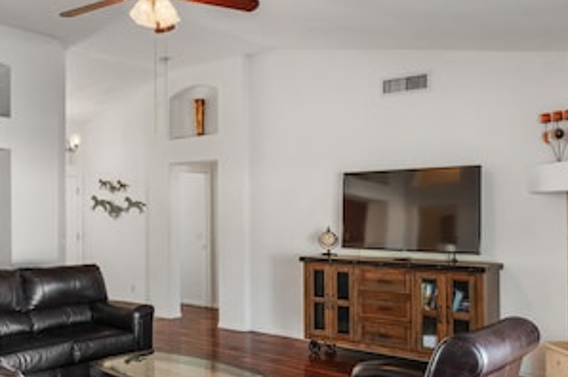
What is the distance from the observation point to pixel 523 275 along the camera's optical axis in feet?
18.1

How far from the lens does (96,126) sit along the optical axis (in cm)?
898

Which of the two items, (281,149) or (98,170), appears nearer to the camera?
(281,149)

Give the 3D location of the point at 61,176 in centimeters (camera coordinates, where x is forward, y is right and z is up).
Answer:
(602, -225, 13)

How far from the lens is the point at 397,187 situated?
5994 mm

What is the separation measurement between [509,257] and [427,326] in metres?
0.90

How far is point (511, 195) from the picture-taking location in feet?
18.5

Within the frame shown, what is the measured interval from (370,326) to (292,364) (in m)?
0.80

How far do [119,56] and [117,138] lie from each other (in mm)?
2019

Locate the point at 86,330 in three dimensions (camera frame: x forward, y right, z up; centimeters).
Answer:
(465, -158, -113)

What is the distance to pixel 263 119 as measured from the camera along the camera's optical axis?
7.09 m

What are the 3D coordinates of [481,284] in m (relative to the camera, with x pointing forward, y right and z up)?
(5.25, 1.57, -0.81)

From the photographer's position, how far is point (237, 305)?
704 cm

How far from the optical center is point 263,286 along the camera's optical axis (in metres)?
6.97

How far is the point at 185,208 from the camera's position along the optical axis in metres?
9.30

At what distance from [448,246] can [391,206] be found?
0.65m

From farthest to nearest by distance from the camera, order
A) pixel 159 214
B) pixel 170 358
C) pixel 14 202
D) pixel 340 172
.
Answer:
pixel 159 214, pixel 340 172, pixel 14 202, pixel 170 358

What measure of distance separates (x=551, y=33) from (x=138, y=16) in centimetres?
304

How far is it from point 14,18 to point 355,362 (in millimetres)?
4389

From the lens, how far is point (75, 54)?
6674 mm

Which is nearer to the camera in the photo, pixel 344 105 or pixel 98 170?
pixel 344 105

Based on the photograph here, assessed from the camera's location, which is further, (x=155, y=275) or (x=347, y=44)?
(x=155, y=275)

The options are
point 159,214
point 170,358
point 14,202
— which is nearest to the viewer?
point 170,358
